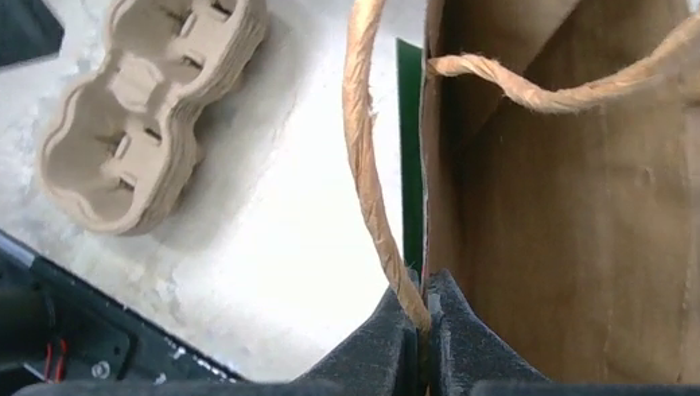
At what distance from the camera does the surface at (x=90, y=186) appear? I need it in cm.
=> 47.8
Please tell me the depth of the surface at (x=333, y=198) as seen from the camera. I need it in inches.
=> 17.5
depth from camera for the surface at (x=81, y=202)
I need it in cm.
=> 45.6
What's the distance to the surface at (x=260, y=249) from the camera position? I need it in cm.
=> 46.5
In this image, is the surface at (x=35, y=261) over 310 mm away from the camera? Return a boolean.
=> True
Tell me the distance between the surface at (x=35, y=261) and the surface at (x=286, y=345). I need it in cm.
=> 25.1
